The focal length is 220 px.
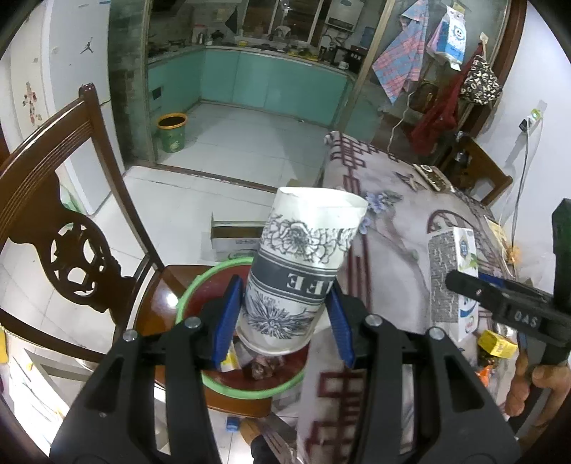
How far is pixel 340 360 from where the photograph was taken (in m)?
0.24

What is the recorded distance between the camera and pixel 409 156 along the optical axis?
3.759ft

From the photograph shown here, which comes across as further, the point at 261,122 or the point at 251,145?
the point at 261,122

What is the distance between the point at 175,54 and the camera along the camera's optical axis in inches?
51.84

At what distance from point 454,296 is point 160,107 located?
2.14m

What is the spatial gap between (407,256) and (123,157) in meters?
1.84

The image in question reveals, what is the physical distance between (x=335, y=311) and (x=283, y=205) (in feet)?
0.17

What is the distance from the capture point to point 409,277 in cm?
35.8

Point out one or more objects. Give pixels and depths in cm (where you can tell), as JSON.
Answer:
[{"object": "carton", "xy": [443, 254], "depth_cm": 16.6}, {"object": "wooden chair", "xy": [67, 246]}, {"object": "green bucket", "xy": [172, 131], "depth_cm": 143.9}, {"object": "white paper cup", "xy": [303, 257], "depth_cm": 9.2}, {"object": "green-rimmed red bin", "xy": [188, 296], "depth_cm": 33.2}, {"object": "open cardboard box", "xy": [235, 239], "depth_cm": 99.0}]

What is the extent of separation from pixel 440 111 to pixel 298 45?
7.020 ft

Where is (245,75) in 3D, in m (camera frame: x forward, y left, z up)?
(2.050, 0.439, 1.680)

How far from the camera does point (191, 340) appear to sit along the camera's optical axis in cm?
6.7

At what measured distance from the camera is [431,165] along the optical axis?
115.1 cm

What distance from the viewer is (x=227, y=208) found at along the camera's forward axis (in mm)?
1331

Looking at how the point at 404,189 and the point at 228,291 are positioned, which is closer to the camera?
the point at 228,291

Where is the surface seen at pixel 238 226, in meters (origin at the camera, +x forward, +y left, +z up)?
(1.063, 0.225, -0.012)

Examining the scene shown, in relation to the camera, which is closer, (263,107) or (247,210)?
(247,210)

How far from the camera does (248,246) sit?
1039 mm
